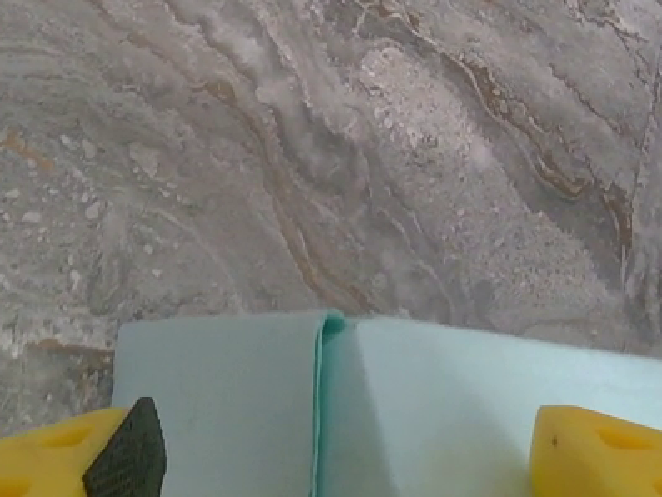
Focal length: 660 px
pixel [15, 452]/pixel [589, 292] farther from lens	pixel [589, 292]
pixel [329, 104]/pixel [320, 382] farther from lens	pixel [329, 104]
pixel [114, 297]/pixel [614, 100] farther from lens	pixel [614, 100]
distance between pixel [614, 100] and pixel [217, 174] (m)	0.220
